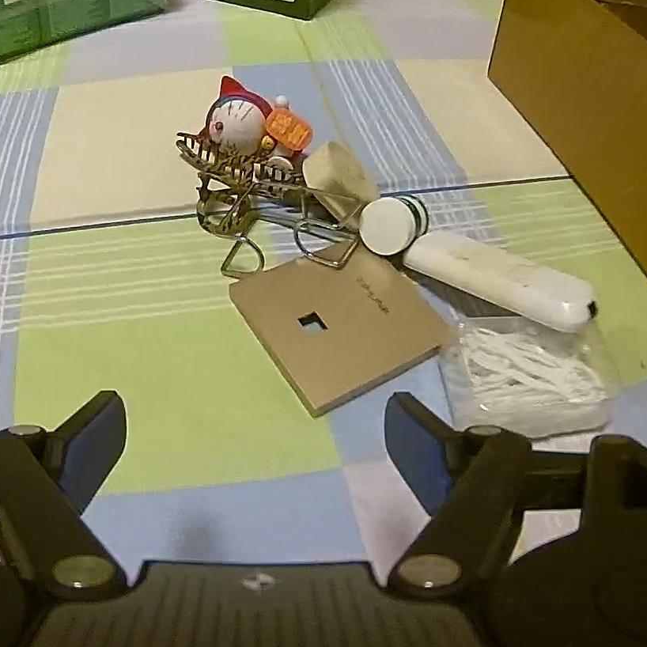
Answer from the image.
Question: Is the small white-capped jar under 90 millimetres across?
Answer: Yes

Question: Left or right: which way does the small white-capped jar travel to reach the cat figurine in this shot?
Answer: Left

Question: What should the robot do to move the flat brown card seen at <341, 330> to where the small white-capped jar seen at <388, 225> is? Give the distances along the camera's left/right, up/down and forward/back. (in millimeters)
Answer: 31 millimetres to the right, 54 millimetres up and 30 millimetres forward

Question: is the cat figurine down or up from the flat brown card in the frame
Answer: Up

